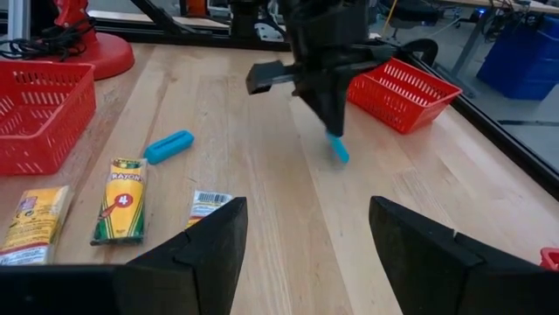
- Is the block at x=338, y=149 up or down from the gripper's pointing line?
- Down
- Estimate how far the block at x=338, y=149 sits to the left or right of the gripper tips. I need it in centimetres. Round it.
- Right 6 cm
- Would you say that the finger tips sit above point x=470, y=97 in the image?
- No
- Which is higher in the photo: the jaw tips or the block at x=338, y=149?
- The block at x=338, y=149
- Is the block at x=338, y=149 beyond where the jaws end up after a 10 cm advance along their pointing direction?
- Yes
